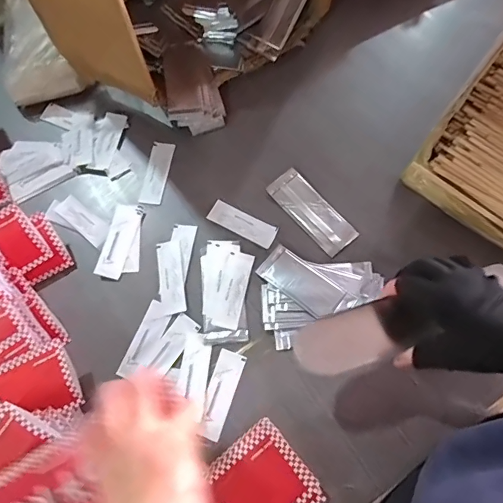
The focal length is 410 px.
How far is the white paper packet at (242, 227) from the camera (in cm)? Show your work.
Edge pixels: (211, 208), (274, 240)
Physical size ≈ 8.9 cm
Apparent size = √((274 − 211)² + (240 − 208)²) = 71 px
Depth = focal length × physical size ÷ apparent size = 410 × 8.9 ÷ 71 = 51.4 cm
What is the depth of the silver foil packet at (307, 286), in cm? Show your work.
Edge pixels: (266, 258), (337, 311)
Physical size ≈ 10.3 cm
Apparent size = √((337 − 266)² + (311 − 258)²) = 89 px
Depth = focal length × physical size ÷ apparent size = 410 × 10.3 ÷ 89 = 47.4 cm
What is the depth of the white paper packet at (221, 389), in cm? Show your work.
Edge pixels: (235, 352), (205, 438)
Physical size ≈ 10.0 cm
Apparent size = √((235 − 205)² + (438 − 352)²) = 91 px
Depth = focal length × physical size ÷ apparent size = 410 × 10.0 ÷ 91 = 45.1 cm
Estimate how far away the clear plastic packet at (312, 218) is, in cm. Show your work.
Edge pixels: (278, 177), (346, 246)
Physical size ≈ 12.4 cm
Apparent size = √((346 − 278)² + (246 − 177)²) = 97 px
Depth = focal length × physical size ÷ apparent size = 410 × 12.4 ÷ 97 = 52.4 cm
